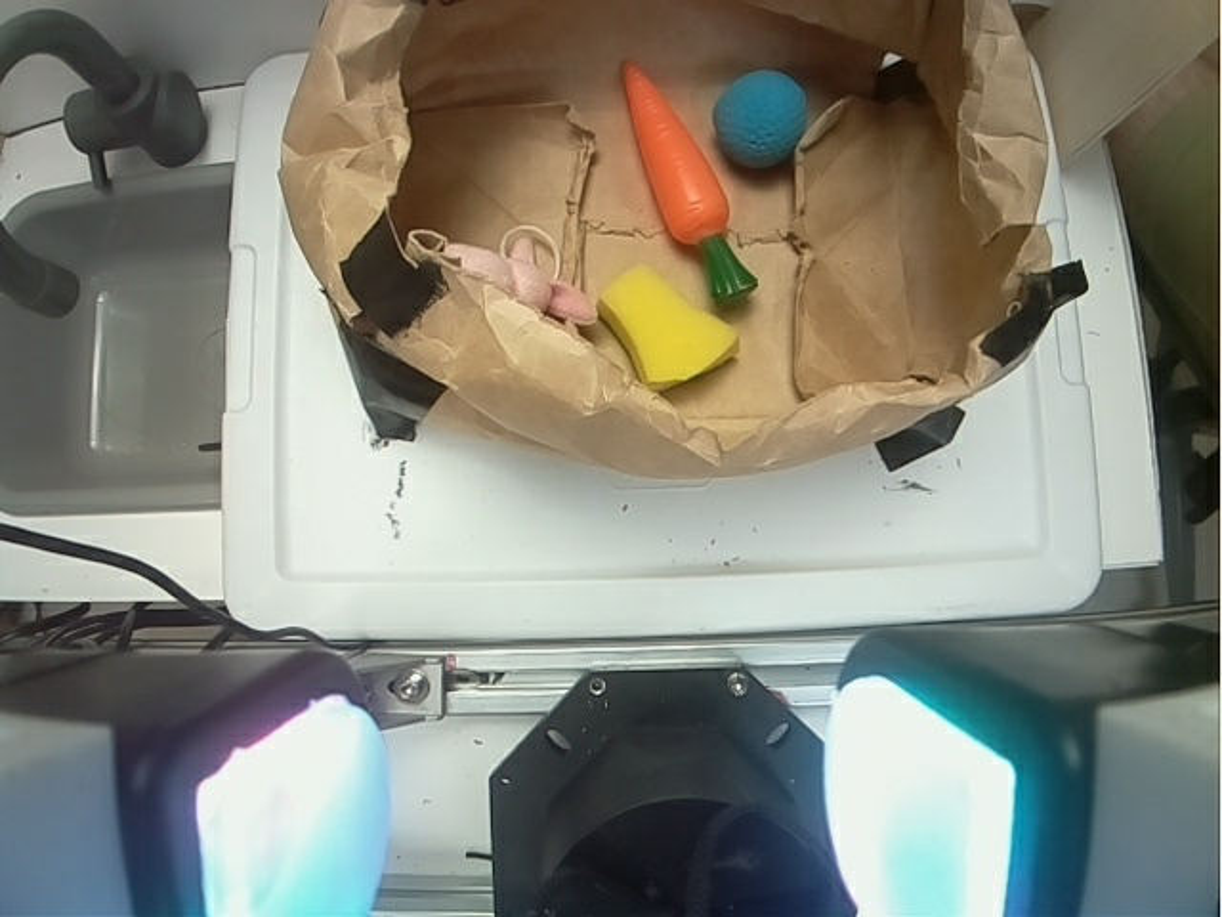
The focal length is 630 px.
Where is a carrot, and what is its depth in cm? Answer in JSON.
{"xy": [678, 169], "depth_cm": 27.8}
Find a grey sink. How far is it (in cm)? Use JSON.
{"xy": [115, 365], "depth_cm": 36.0}
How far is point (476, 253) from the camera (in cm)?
23.5
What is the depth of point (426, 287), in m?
0.174
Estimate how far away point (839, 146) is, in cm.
28.8
